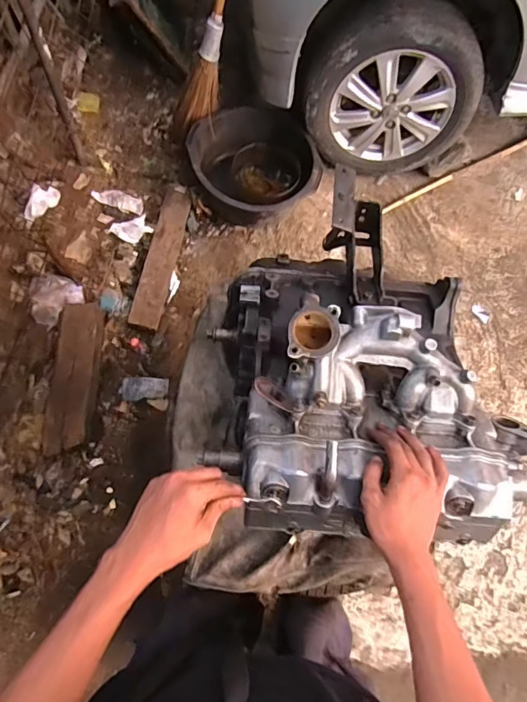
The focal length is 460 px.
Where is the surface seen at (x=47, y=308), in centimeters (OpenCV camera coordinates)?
(-64.0, -12.5, 137.2)

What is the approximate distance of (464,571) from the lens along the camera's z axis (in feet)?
4.083

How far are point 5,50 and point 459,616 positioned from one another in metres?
2.025

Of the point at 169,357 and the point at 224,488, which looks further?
the point at 169,357

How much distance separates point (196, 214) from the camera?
1.608 m

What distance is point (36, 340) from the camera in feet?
4.577

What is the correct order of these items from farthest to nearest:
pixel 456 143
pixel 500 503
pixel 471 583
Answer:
pixel 456 143 → pixel 471 583 → pixel 500 503

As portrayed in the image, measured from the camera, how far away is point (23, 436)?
4.242ft

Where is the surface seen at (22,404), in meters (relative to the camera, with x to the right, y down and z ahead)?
(-0.687, 0.153, 1.320)

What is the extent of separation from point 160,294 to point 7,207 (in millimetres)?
495

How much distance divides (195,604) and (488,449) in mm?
469

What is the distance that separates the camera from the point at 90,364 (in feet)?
4.345

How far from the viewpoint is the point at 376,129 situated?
1559 mm

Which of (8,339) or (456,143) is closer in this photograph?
(8,339)

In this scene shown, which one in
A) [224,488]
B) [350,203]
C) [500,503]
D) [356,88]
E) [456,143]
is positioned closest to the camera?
[224,488]

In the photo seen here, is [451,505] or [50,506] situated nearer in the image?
[451,505]

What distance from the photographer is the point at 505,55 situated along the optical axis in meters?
1.387

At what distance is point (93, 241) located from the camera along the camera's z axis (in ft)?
4.981

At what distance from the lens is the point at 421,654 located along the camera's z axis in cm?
40.0

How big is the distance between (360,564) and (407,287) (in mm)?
441

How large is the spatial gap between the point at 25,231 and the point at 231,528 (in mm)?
1118

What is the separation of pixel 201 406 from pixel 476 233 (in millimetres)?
1294

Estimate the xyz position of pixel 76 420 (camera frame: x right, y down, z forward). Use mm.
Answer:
(-521, 194, 1291)
